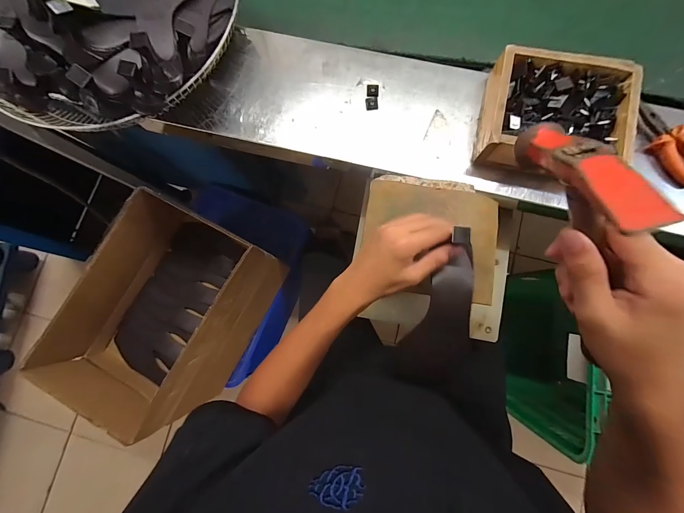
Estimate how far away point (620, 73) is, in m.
0.379
